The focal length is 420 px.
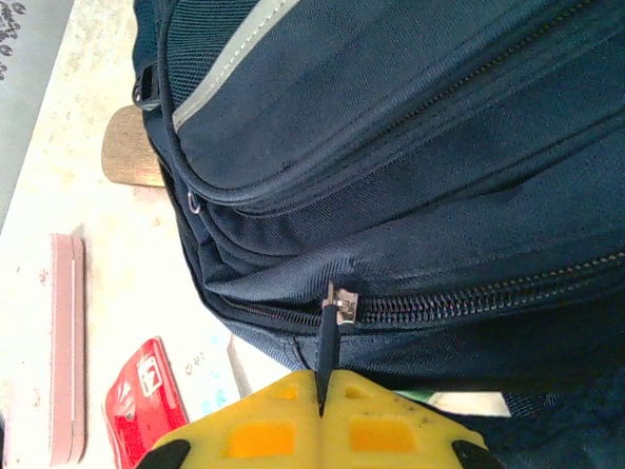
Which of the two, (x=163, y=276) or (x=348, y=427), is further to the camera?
(x=163, y=276)

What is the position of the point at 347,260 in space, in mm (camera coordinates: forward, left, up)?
(115, -10, -7)

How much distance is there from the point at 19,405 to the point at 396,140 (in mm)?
397

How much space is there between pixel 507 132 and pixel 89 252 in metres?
0.39

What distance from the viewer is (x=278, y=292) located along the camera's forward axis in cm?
13.2

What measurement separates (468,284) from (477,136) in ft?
0.12

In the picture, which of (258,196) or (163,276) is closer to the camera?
(258,196)

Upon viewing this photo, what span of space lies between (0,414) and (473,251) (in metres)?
0.55

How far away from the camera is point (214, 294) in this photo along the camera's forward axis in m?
0.15

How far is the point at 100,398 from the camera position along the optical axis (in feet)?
1.08

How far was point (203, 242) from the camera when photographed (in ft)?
0.54

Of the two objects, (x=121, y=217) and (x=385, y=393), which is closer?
(x=385, y=393)

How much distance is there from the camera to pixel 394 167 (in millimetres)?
111

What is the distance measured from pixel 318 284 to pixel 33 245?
488 millimetres

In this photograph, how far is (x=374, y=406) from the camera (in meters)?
0.07

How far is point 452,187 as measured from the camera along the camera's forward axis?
10.3cm

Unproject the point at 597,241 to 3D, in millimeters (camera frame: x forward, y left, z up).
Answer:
(87, -61, -2)

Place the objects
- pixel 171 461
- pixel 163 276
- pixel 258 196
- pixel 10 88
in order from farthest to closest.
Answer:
1. pixel 10 88
2. pixel 163 276
3. pixel 258 196
4. pixel 171 461

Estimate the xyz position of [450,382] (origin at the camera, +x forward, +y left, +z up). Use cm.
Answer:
(10.6, -3.6, -3.8)

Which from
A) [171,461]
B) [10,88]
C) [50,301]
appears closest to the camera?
[171,461]

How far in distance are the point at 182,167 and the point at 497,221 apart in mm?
115

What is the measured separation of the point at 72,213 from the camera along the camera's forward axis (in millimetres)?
432

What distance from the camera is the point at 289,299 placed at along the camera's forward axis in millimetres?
132
